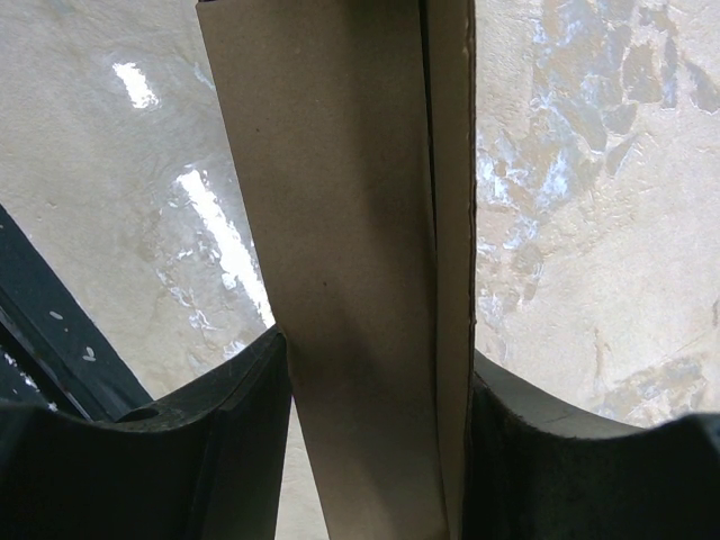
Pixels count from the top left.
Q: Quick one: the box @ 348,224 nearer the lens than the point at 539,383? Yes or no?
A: Yes
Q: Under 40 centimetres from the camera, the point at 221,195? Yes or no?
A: Yes
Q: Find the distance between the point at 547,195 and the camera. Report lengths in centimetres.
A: About 23.0 centimetres
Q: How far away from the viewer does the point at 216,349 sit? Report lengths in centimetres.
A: About 22.8 centimetres
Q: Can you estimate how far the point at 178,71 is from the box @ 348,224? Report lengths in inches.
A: About 5.3 inches
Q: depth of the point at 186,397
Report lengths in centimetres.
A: About 8.2 centimetres
